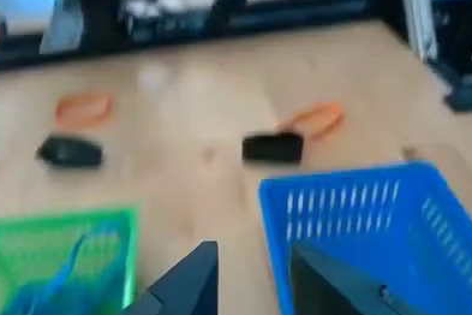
From the small black block at (268, 147), in which camera directions and by how much does the green basket at (9, 253) lie? Left/right, up/down, forward/back please. Answer in inches. A rough figure will do. left 7; down 3; back 3
Camera stays still; the blue basket at (380, 217) moves. Right or left to be horizontally centred? left
In this photo, which way must the small black block at (268, 147) travel vertically to reach the blue basket at (380, 217): up or down? down
After the gripper moves 3.1 inches in its pointing direction, are the fingertips beyond the point level with the blue basket at (380, 217)? no
